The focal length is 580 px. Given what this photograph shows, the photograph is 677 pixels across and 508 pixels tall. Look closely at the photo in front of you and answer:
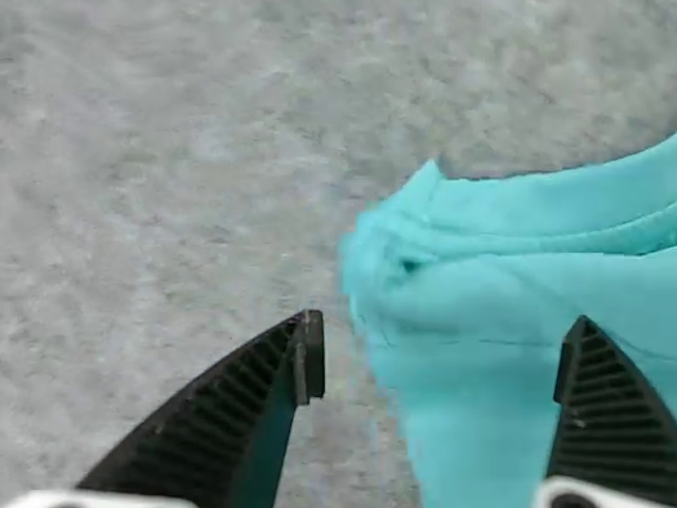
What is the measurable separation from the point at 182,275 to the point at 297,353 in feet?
0.233

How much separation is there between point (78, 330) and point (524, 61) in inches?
5.91

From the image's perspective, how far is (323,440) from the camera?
0.185 meters

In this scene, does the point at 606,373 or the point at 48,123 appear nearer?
the point at 606,373

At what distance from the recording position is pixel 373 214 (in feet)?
0.549

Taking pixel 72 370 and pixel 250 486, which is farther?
pixel 72 370

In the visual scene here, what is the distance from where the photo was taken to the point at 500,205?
0.160m

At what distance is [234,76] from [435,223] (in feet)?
0.226

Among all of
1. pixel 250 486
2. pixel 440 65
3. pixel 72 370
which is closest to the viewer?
pixel 250 486

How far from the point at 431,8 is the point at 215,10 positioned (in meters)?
0.058

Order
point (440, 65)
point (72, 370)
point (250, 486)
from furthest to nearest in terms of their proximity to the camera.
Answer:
point (72, 370) → point (440, 65) → point (250, 486)

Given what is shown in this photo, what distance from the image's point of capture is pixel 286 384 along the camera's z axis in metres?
0.113

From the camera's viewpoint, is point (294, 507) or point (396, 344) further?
point (294, 507)

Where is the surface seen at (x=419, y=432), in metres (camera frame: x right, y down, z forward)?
(0.024, 0.052, 0.175)

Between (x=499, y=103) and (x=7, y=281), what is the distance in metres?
0.151

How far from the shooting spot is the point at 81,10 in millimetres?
158

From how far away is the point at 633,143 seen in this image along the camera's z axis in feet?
0.532

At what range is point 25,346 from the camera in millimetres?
179

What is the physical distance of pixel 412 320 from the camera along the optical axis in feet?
0.542

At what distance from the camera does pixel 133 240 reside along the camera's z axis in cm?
17.1

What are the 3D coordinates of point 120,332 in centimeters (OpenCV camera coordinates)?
(-6.5, 2.3, 17.8)

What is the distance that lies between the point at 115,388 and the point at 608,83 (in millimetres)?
168

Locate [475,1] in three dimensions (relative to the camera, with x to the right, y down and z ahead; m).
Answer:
(0.037, -0.068, 0.155)
